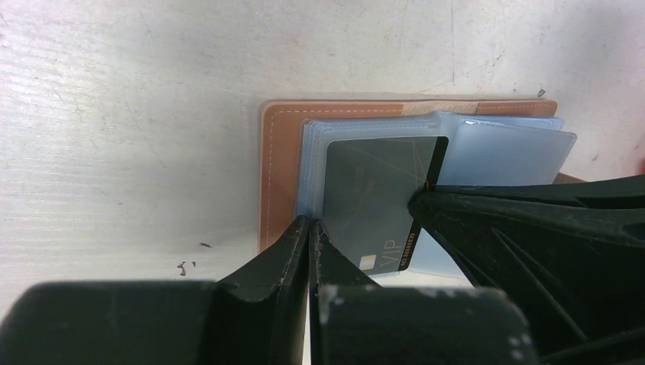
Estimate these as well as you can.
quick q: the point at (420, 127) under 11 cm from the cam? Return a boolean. False
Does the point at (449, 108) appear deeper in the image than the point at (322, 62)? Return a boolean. True
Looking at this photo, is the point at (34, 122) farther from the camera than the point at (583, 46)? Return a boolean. False
